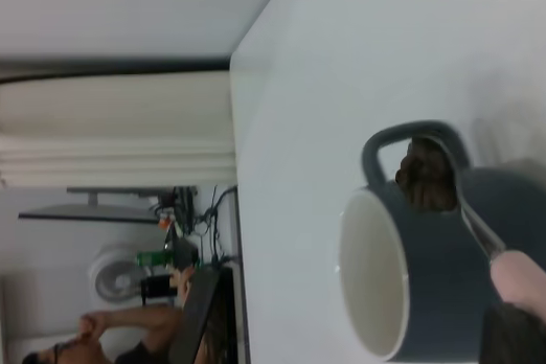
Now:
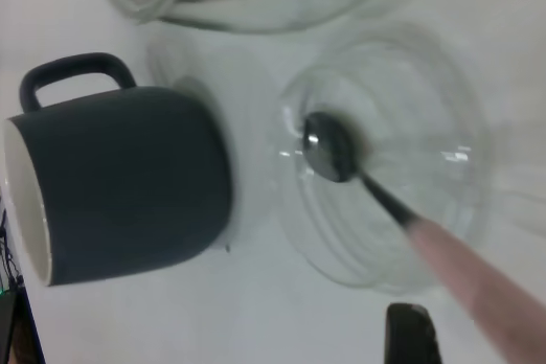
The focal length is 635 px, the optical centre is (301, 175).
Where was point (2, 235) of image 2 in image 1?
[213, 215]
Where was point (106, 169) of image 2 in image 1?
[462, 262]
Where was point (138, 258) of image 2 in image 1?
[468, 352]
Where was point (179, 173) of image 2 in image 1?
hidden
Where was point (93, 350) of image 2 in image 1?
out of view
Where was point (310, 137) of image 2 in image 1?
out of view
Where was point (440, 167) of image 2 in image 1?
out of view
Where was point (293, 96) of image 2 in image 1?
out of view
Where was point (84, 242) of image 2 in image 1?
[430, 332]
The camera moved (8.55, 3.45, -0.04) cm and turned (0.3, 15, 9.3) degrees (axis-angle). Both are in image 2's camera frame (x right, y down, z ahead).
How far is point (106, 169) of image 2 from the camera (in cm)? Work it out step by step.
In image 1: (462, 262)
Lens distortion: small
With the camera's turn undone = (462, 262) rotated by (-0.3, -15, -9.3) degrees = (305, 249)
Disparity in x = 305 − 106 = 199 px
Pixels from centre = 305 − 301 = 4 px
Depth = (focal length × move right − pixels from centre × move ahead) / disparity = (635 × 8.55 − 4 × (-0.04)) / 199 = (5429.25 − (-0.16)) / 199 = 5429.41 / 199 = 27.3 cm
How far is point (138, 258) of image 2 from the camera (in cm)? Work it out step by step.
In image 1: (468, 352)
Lens distortion: small
With the camera's turn undone = (468, 352) rotated by (-0.3, -15, -9.3) degrees = (324, 334)
Disparity in x = 324 − 138 = 186 px
Pixels from centre = 324 − 301 = 23 px
Depth = (focal length × move right − pixels from centre × move ahead) / disparity = (635 × 8.55 − 23 × (-0.04)) / 186 = (5429.25 − (-0.92)) / 186 = 5430.17 / 186 = 29.2 cm
